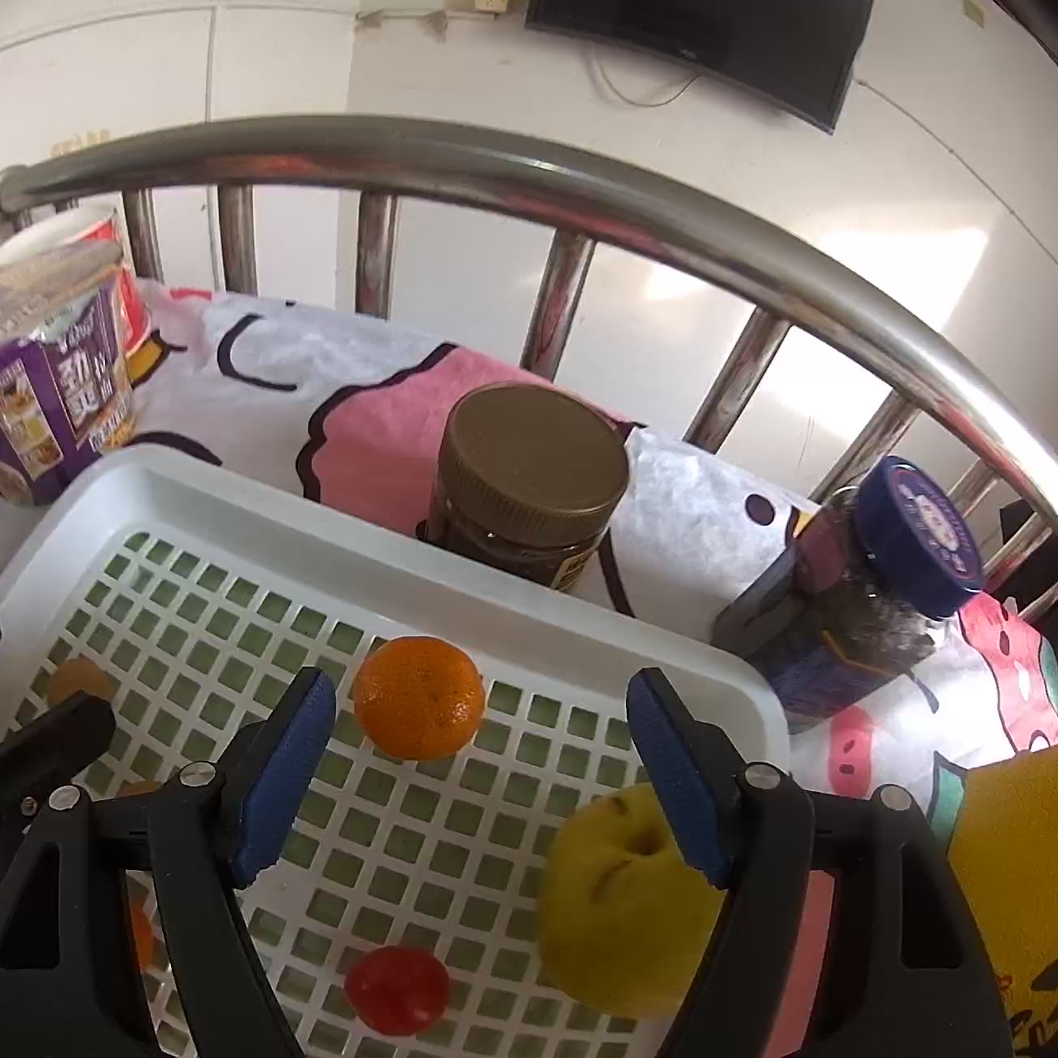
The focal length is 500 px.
Input: Tell me if the brown jar would slide into a 0.09 metres opening without touching the sides.
Output: yes
Input: The white slotted tray — depth?
Output: approx. 0.179 metres
Input: Find the real distance, not the image one, between the brown jar located at 532,472 and the white slotted tray located at 198,582.
Output: approx. 0.137 metres
